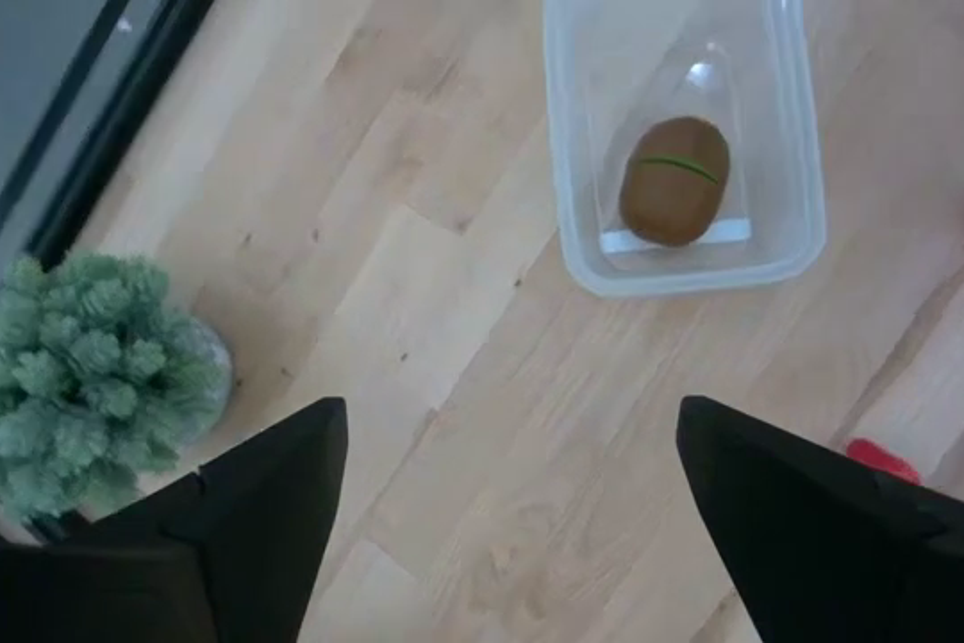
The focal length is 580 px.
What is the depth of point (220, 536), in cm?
6.3
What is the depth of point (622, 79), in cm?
34.4
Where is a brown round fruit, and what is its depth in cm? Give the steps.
Position in the image: (677, 177)
Edge pixels: (657, 241), (693, 118)
Size in the image = √((693 − 657)² + (241 − 118)²) = 128 px
Actual size ≈ 6.5 cm
Distance from the camera = focal length × actual size / size in the image = 580 × 6.5 / 128 = 29.5 cm
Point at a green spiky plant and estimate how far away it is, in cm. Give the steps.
Position in the image: (77, 377)
Edge pixels: (4, 504), (126, 259)
Size in the image = √((126 − 4)² + (504 − 259)²) = 274 px
Actual size ≈ 13.4 cm
Distance from the camera = focal length × actual size / size in the image = 580 × 13.4 / 274 = 28.4 cm
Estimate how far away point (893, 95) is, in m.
0.311
